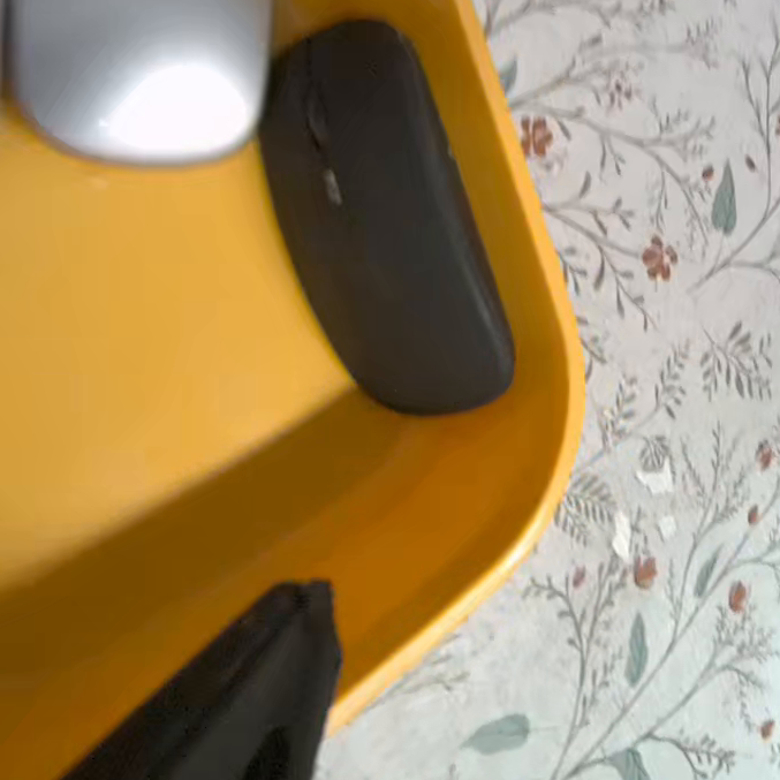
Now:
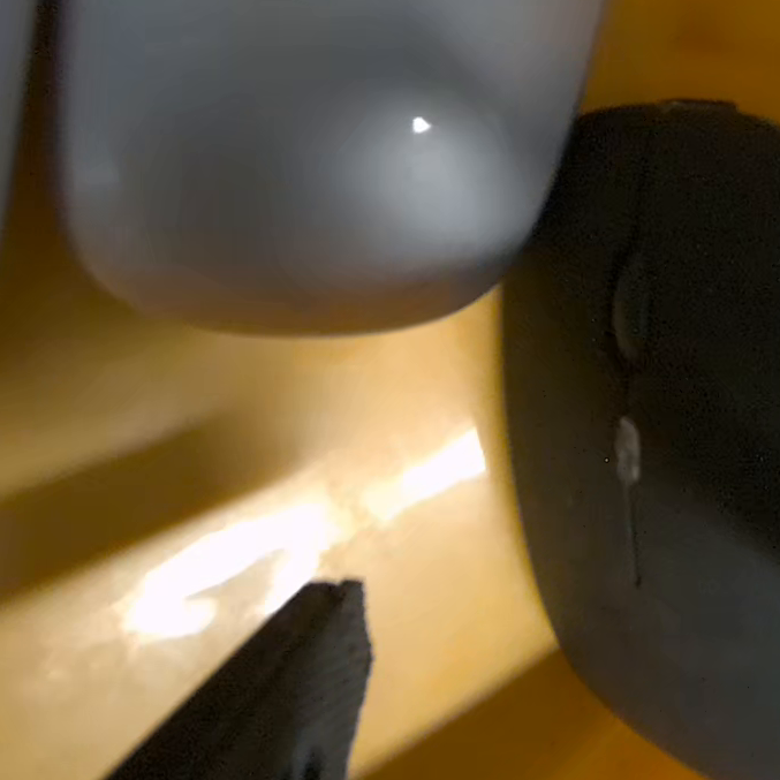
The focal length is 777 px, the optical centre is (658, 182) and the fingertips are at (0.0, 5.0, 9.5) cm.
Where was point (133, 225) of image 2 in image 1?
[54, 115]
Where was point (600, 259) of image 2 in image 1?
[297, 101]
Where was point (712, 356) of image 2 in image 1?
[357, 120]
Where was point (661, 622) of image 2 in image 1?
[376, 274]
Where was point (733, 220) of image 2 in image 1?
[352, 58]
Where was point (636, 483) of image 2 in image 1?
[341, 203]
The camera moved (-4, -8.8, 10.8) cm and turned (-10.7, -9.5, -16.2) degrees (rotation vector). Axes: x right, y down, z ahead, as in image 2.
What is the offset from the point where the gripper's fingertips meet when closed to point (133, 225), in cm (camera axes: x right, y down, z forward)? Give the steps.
Match in image 1: (54, 115)
Lens distortion: small
Without the rotation = (54, 115) rotated by (10.7, 9.5, 16.2) degrees = (272, -161)
Shift in y = -161 − 225 = -386 px
Pixels from centre = -161 − 182 = -343 px
Depth = (focal length × move down − pixels from centre × move ahead) ÷ shift = (777 × (-8.8) − (-343) × 10.8) ÷ (-386) = (-6837.6 − (-3704.4)) ÷ (-386) = -3133.2 ÷ (-386) = 8.1 cm
Right of the camera = (x − centre x) × depth ÷ focal length = (133 − 658) × 8.1 ÷ 777 = -5.5 cm
Down from the camera = (y − centre y) × depth ÷ focal length = (225 − 182) × 8.1 ÷ 777 = 0.4 cm
Offset = (right, down, depth) − fingertips = (-5.5, 0.4, 8.1) − (0.0, 5.0, 9.5) = (-5.5, -4.6, -1.4) cm
Between the fingers? no
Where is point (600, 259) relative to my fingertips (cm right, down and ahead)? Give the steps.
Match in image 1: (297, 101)
Lens distortion: small
Without the rotation = (297, 101) rotated by (10.7, 9.5, 16.2) degrees = (485, -120)
Shift in y = -120 − 259 = -379 px
Pixels from centre = -120 − 182 = -302 px
Depth = (focal length × move down − pixels from centre × move ahead) ÷ shift = (777 × (-8.8) − (-302) × 10.8) ÷ (-379) = (-6837.6 − (-3261.6)) ÷ (-379) = -3576 ÷ (-379) = 9.4 cm
Right of the camera = (x − centre x) × depth ÷ focal length = (600 − 658) × 9.4 ÷ 777 = -0.7 cm
Down from the camera = (y − centre y) × depth ÷ focal length = (259 − 182) × 9.4 ÷ 777 = 0.9 cm
Offset = (right, down, depth) − fingertips = (-0.7, 0.9, 9.4) − (0.0, 5.0, 9.5) = (-0.7, -4.1, -0.1) cm
Between the fingers? no
